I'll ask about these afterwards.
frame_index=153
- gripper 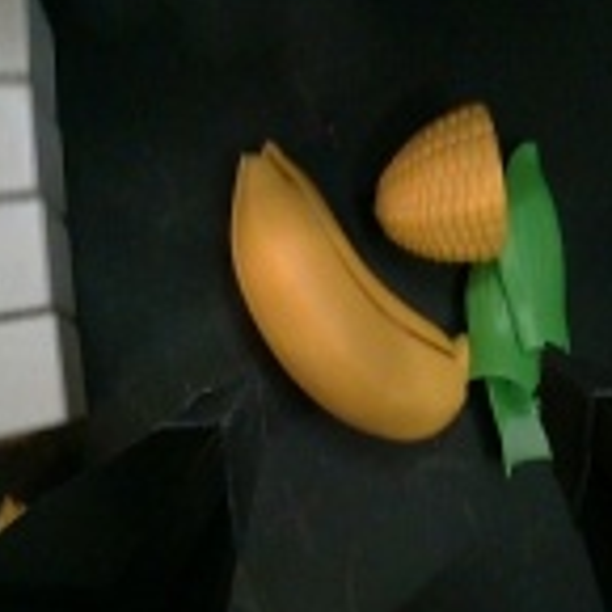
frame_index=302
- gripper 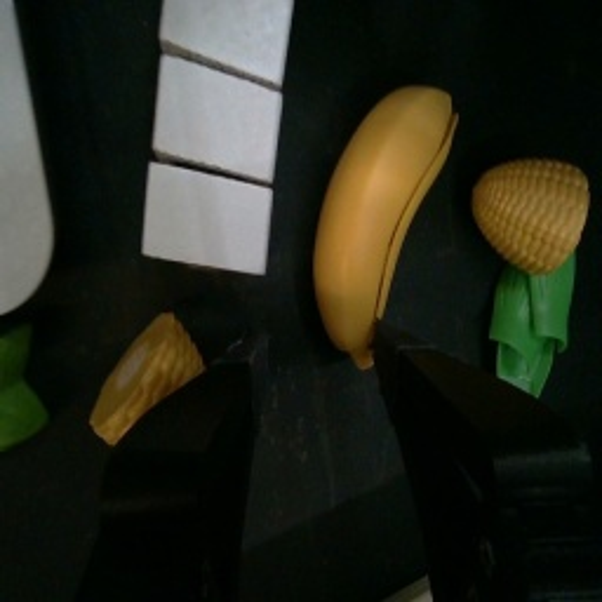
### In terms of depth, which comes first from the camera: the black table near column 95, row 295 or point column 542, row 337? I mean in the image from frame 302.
black table near column 95, row 295

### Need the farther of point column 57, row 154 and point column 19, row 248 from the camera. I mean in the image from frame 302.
point column 57, row 154

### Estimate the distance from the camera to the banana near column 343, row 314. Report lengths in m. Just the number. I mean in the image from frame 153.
0.189

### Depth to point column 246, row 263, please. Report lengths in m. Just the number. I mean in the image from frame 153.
0.190

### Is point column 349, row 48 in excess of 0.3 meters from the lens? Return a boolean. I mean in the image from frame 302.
false

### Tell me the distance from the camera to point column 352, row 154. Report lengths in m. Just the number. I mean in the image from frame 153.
0.219

